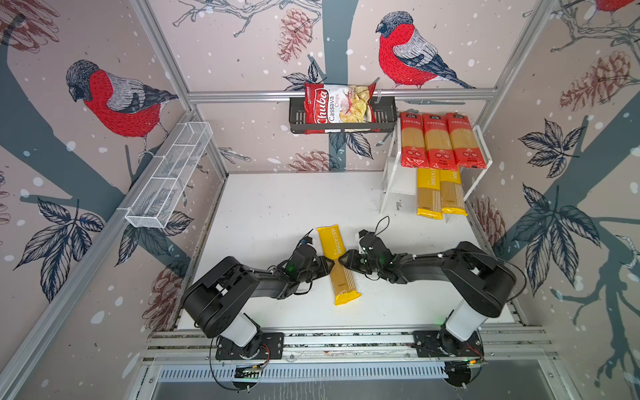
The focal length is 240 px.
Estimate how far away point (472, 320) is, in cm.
55.1
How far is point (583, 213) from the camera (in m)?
0.637
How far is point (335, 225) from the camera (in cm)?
102.4
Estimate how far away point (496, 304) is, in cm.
45.1
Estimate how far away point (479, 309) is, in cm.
48.2
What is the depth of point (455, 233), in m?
1.014
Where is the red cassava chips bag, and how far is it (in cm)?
(348, 103), 88.6 cm
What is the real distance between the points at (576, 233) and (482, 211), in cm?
41.5
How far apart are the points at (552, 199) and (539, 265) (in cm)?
22.1
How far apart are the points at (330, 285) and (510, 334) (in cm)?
60.2
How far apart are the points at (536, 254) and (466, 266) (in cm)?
45.7
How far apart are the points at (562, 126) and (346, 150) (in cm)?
77.0
